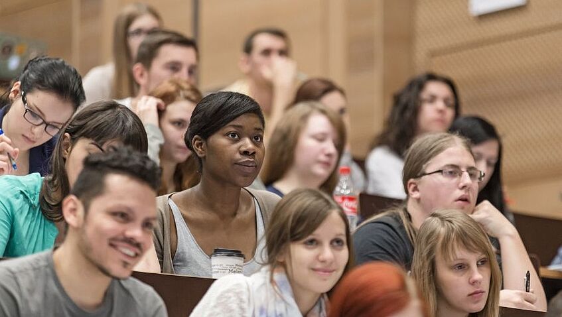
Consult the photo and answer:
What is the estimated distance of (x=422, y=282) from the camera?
5258 millimetres

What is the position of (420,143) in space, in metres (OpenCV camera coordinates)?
(0.43, -0.05, 6.36)

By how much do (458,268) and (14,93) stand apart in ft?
4.48

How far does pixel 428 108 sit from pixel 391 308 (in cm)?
518

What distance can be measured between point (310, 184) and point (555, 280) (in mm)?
1019

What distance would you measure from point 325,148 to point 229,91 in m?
2.05

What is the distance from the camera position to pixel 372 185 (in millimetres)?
9172

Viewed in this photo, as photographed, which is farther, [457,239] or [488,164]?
[488,164]

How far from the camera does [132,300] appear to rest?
4000 mm

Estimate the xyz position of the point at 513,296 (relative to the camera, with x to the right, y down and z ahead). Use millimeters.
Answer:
(642, 380, 5742)

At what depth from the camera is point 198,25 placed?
12.7m

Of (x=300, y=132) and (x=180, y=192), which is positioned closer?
(x=180, y=192)

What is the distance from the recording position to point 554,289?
287 inches

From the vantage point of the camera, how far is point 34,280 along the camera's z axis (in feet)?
12.6

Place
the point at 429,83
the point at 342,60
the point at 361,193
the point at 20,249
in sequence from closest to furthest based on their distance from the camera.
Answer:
the point at 20,249
the point at 361,193
the point at 429,83
the point at 342,60

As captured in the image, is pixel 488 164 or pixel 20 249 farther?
pixel 488 164

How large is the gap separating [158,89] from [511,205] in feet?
11.6

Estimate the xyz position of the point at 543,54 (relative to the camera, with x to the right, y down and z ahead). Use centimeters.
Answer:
(132, -52, 1048)

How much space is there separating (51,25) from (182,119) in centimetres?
630

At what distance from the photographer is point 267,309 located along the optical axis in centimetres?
441

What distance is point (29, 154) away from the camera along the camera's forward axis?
5.93 m

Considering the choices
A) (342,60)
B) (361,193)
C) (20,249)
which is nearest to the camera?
(20,249)

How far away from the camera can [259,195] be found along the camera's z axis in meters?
5.77
